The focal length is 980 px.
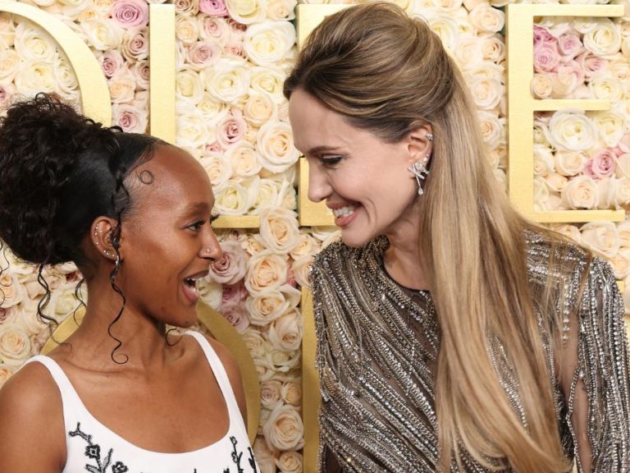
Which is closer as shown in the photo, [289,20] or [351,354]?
[351,354]

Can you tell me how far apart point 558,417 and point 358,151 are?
633 mm

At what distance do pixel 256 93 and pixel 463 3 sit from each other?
63 cm

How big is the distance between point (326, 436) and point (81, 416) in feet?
1.94

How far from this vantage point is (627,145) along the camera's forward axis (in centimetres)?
271

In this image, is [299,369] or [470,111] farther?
[299,369]

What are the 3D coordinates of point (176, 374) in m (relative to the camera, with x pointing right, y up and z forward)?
(-0.26, -0.26, 1.84)

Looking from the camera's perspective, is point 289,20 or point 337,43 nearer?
point 337,43

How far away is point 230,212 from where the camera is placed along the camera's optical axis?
2.56 metres

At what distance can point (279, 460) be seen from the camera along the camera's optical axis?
2636mm

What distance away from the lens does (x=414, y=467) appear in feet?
6.21

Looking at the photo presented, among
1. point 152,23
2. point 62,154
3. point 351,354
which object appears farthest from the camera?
point 152,23

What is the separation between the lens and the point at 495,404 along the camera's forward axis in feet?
5.90

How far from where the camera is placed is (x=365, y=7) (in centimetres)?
190

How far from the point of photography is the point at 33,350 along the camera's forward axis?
251cm

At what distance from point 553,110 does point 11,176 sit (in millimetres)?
1555

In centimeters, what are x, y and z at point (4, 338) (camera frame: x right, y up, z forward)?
(-78, -26, 247)

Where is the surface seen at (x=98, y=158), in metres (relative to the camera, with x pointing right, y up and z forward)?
(-0.38, 0.14, 1.72)

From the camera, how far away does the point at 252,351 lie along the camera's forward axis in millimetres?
2595

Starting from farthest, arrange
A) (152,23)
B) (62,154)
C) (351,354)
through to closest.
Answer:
(152,23) → (351,354) → (62,154)

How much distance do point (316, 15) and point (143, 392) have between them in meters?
1.23

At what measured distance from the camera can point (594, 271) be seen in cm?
184

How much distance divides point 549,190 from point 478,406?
107 cm
